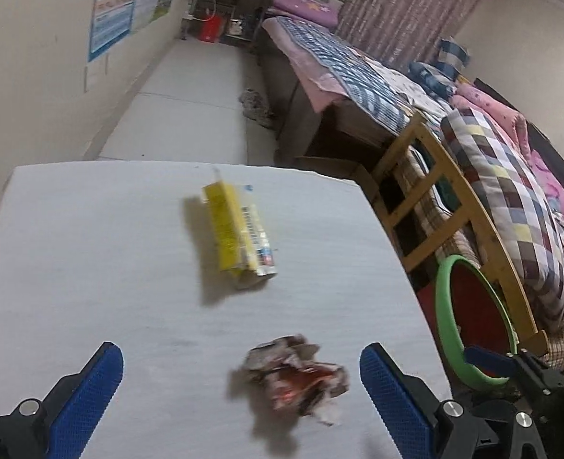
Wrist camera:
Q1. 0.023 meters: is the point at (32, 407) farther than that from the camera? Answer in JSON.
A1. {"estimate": true}

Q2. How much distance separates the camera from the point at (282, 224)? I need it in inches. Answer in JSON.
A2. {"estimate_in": 14.6}

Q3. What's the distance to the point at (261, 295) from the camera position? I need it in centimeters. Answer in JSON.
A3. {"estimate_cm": 29.3}

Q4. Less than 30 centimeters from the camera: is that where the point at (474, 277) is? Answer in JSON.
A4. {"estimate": false}

